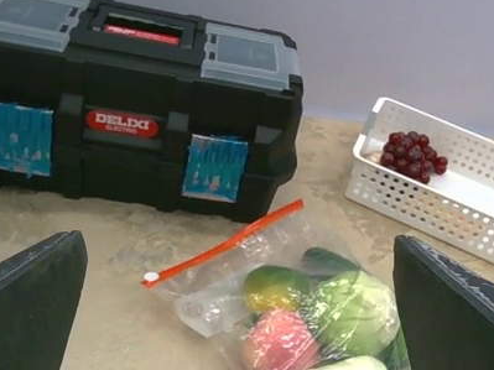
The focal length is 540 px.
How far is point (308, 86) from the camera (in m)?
0.963
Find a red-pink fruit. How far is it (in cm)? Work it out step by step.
Location: (281, 349)
Opposite edges: (242, 365), (307, 328)
Apparent size = √((307 − 242)² + (365 − 328)²) = 75 px
Real size ≈ 7.3 cm
Distance = focal length × real size ÷ apparent size = 540 × 7.3 ÷ 75 = 52.6 cm
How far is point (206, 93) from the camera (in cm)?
59.9
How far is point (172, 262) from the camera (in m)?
0.650
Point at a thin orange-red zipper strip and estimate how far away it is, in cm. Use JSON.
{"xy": [281, 213], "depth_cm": 70.7}
